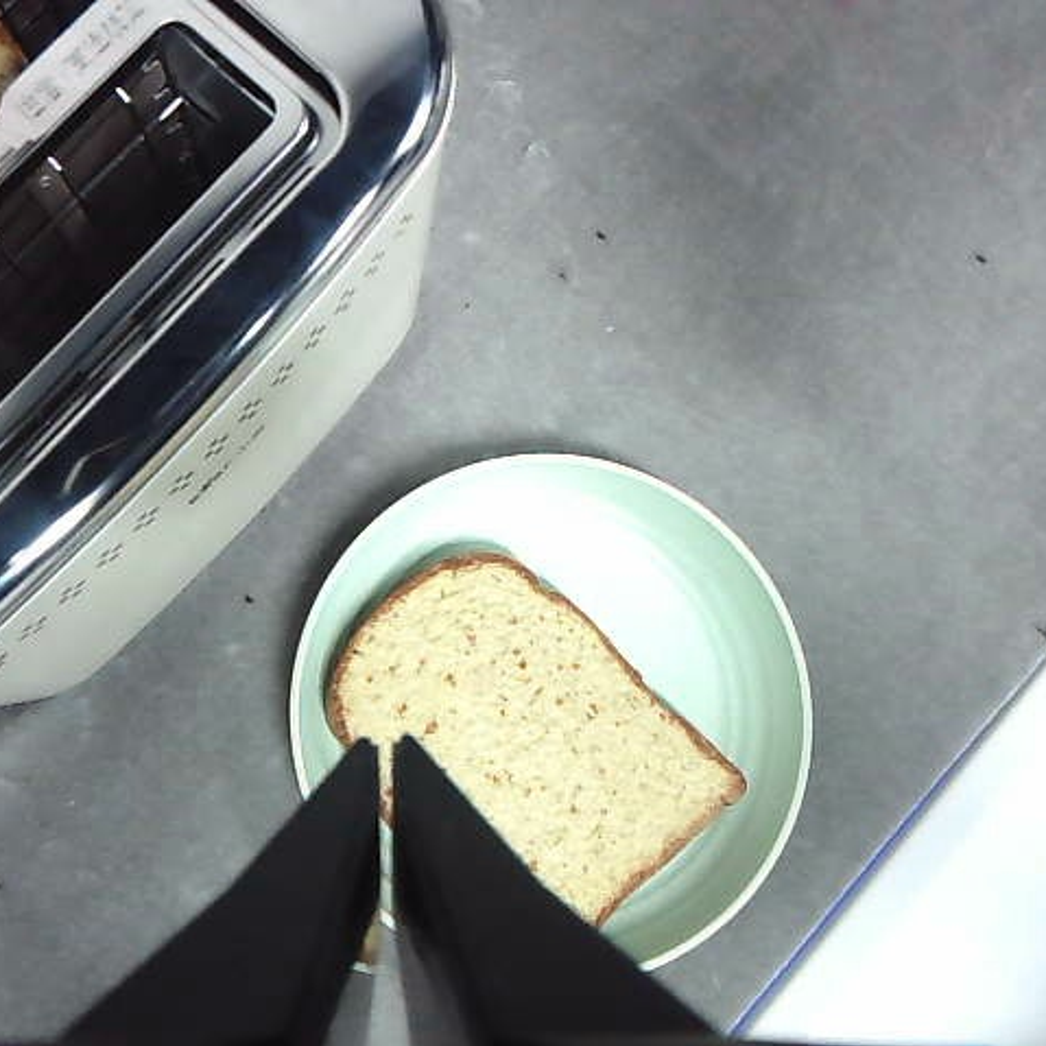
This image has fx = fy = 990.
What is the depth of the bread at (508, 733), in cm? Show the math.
True size ≈ 14.3 cm
Edges: (380, 603), (647, 874)
Size in the image = √((647 − 380)² + (874 − 603)²) = 380 px
Depth = focal length × true size ÷ size in the image = 990 × 14.3 ÷ 380 = 37.3 cm
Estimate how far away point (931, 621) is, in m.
0.418
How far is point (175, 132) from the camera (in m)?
0.283
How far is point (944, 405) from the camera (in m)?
0.429
